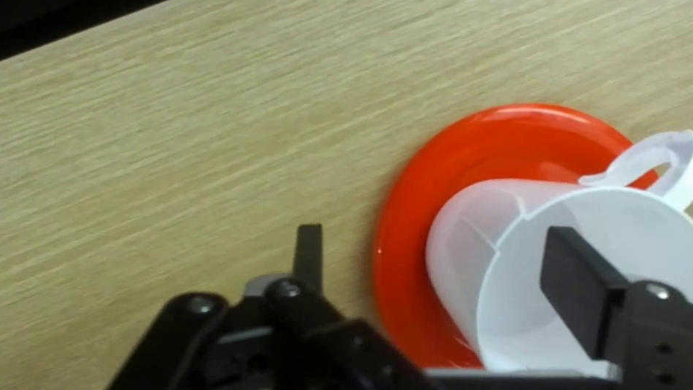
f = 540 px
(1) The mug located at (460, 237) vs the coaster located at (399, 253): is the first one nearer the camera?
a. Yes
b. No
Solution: a
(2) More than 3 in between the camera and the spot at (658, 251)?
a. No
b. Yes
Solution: b
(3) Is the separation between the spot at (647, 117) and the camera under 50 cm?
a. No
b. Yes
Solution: b
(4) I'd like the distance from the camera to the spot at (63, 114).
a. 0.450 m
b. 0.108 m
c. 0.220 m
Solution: c
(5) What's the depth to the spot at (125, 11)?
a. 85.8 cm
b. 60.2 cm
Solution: a
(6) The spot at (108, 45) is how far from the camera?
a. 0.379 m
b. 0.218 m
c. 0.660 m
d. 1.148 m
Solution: b
